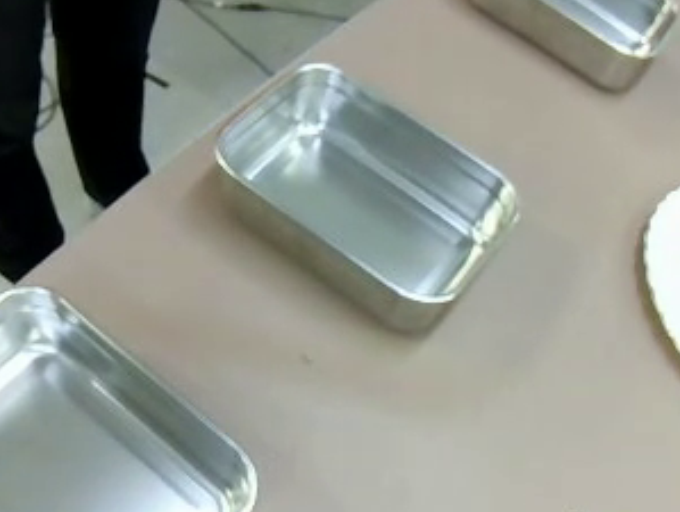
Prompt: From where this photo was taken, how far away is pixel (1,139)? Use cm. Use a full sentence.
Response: Pixel (1,139) is at a depth of 109.4 centimetres.

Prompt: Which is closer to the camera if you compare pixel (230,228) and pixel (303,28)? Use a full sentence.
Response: Between pixel (230,228) and pixel (303,28), the one more in the foreground is pixel (230,228).

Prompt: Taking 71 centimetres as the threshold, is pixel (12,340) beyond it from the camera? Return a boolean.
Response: false

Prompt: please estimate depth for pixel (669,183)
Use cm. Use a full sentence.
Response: Pixel (669,183) lies at roughly 66.5 centimetres from the camera.

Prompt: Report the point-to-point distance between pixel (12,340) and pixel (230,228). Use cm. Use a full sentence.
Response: Measured point to point, pixel (12,340) and pixel (230,228) are 16.7 centimetres apart.

